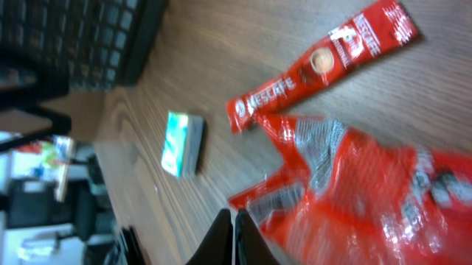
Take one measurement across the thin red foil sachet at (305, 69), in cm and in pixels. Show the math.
Physical span: about 15.3 cm
Edge pixels: (227, 112), (406, 14)
Span in pixels = sqrt((406 - 227)^2 + (112 - 14)^2) = 204 px
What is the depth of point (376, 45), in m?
0.147
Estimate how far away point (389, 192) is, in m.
0.111
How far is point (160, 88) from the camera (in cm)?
39.4
